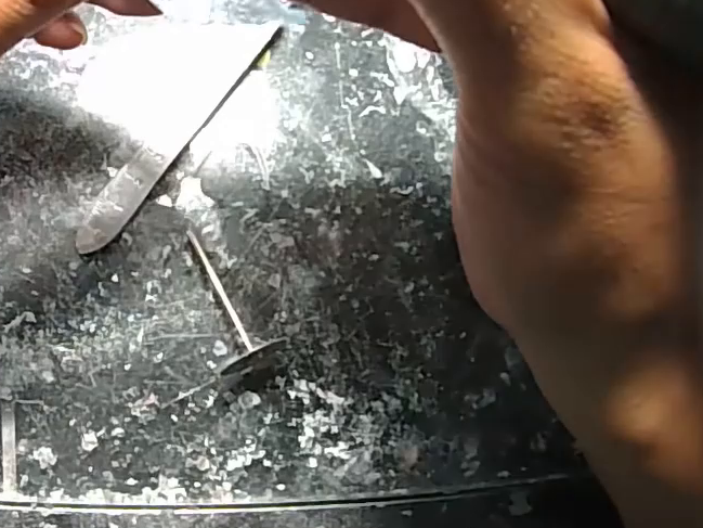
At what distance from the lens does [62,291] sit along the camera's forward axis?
0.19 meters

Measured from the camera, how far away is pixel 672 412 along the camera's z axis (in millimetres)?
126

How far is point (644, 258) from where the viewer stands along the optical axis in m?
0.10

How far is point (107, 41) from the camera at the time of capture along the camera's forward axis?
204 millimetres

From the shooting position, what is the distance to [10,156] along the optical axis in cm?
18.9

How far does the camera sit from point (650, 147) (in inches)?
3.69

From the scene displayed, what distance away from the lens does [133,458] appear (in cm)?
18.8

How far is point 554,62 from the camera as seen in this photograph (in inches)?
3.25
